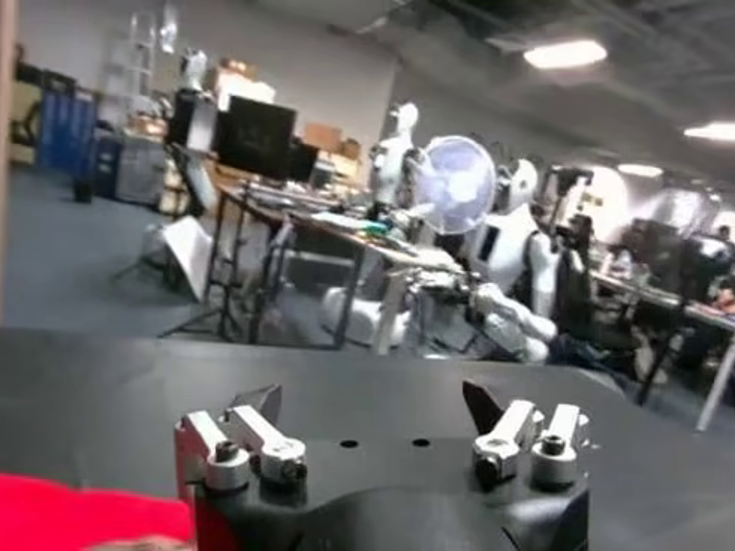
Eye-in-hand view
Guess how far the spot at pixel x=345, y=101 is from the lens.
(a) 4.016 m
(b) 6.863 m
b
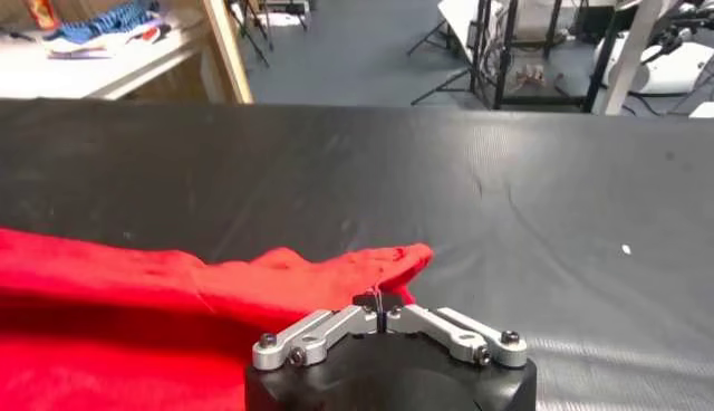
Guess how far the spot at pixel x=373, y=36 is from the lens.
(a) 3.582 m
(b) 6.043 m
a
